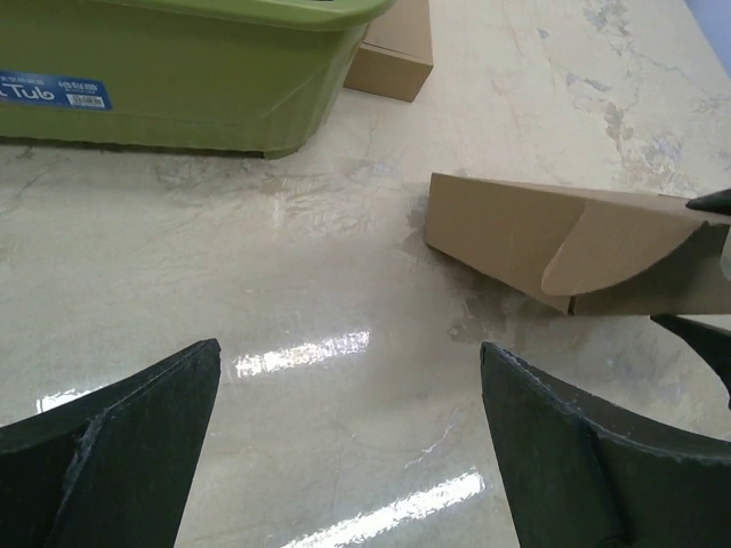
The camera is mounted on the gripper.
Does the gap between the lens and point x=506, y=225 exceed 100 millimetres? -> yes
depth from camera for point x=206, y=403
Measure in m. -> Approximately 0.135 metres.
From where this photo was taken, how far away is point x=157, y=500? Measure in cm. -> The camera is 10.4 centimetres from point x=157, y=500.
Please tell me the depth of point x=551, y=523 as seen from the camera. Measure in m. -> About 0.091 metres.
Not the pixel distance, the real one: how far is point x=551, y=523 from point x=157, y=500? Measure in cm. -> Estimated: 8.8 centimetres.
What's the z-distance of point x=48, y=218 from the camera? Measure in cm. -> I'd say 30.4 centimetres.
